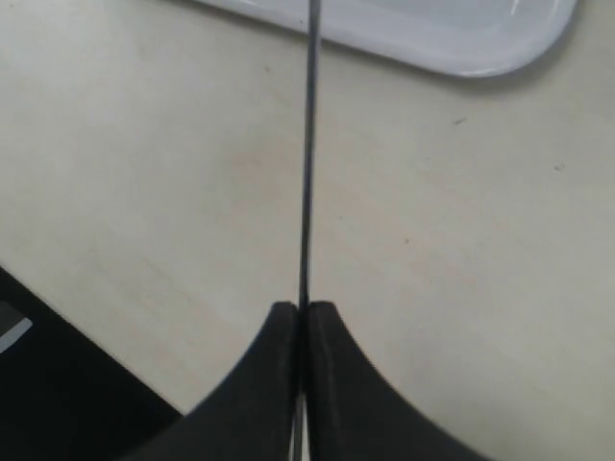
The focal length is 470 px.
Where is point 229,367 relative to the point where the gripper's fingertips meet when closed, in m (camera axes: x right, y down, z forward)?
(-0.030, 0.030, 0.069)

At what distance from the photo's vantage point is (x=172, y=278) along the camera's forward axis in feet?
0.63

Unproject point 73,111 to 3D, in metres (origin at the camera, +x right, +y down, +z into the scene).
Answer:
(-0.096, -0.041, 0.197)

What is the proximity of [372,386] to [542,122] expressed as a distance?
5.20 inches

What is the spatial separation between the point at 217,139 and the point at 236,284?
0.06 metres

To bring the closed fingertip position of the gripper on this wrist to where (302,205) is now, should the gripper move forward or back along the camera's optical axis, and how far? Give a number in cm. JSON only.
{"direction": "forward", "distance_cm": 6.4}

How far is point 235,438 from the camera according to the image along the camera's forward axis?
0.207 ft

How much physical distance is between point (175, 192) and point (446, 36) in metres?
0.12

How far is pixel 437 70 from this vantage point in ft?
0.55

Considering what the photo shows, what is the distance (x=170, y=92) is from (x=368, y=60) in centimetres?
7.9

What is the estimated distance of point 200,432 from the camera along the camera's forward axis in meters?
0.07

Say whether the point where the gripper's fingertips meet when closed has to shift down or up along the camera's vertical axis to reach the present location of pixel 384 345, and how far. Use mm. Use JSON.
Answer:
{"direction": "down", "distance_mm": 19}

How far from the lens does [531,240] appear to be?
6.77 inches

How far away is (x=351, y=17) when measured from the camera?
176 mm

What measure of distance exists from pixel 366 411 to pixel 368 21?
0.475ft

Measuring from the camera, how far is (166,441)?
0.06 m

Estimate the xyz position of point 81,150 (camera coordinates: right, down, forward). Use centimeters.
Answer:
(-9.3, -2.5, 19.7)

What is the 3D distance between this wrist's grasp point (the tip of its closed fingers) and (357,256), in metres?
0.07

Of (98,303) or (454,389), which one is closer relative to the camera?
(454,389)

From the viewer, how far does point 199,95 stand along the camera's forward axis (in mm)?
189

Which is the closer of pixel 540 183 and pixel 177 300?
pixel 540 183

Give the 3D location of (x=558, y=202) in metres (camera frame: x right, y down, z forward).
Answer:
(0.090, -0.003, 0.170)

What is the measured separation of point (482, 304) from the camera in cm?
17.5

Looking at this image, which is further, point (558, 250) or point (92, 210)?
point (92, 210)

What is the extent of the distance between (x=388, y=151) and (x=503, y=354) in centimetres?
8.6
